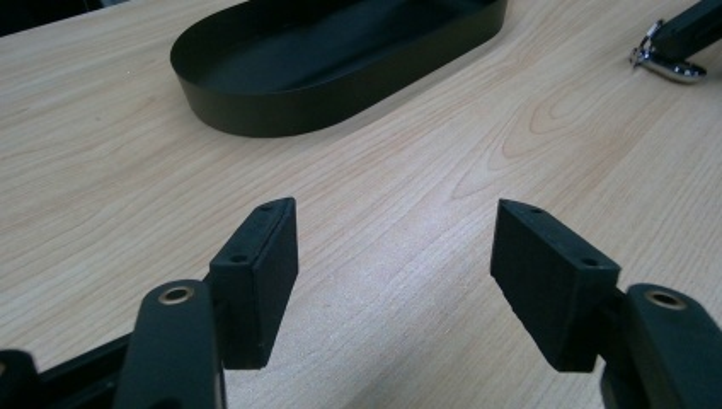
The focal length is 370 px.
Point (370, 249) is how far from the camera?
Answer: 17.2 cm
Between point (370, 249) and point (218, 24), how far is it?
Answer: 23.6 cm
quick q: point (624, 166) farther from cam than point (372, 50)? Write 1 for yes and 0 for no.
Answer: 0
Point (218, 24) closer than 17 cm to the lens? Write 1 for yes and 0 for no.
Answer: 0
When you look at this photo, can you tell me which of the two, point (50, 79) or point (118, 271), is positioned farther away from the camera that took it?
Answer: point (50, 79)
